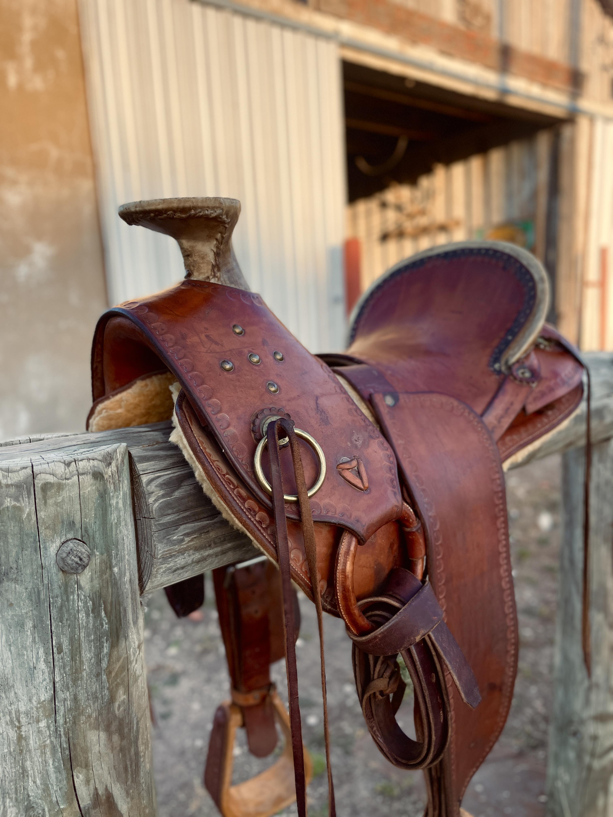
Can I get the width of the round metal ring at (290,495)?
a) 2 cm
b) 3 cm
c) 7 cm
c) 7 cm
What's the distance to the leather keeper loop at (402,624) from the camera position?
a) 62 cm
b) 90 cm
a) 62 cm
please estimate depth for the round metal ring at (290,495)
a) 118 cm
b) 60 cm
b) 60 cm
